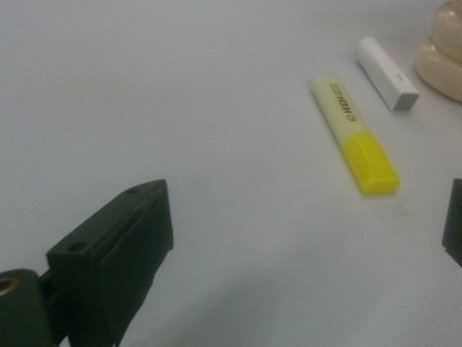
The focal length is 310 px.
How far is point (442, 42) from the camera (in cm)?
27.5
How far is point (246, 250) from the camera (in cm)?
15.2
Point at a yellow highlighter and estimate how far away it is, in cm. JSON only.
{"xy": [367, 159], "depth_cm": 19.1}
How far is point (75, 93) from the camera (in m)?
0.210
